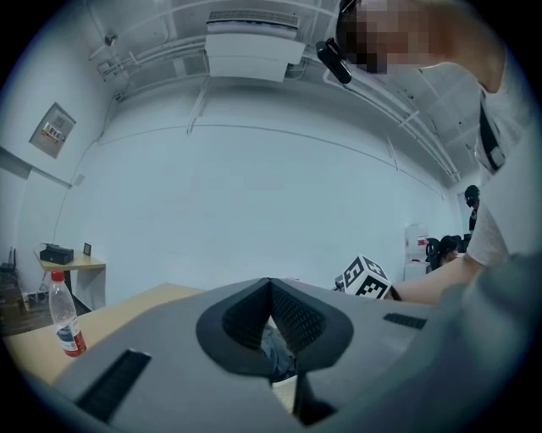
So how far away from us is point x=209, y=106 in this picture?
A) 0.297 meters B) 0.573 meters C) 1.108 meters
C) 1.108 meters
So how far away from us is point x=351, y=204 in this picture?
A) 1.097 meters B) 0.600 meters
A) 1.097 meters
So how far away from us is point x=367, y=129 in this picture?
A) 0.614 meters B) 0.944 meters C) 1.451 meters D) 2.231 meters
C) 1.451 meters
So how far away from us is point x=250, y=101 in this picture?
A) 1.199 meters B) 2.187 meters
A) 1.199 meters
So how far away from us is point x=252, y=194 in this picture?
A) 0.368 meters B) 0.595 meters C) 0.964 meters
C) 0.964 meters
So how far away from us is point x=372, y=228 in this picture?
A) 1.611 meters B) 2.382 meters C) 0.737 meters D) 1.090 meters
D) 1.090 meters
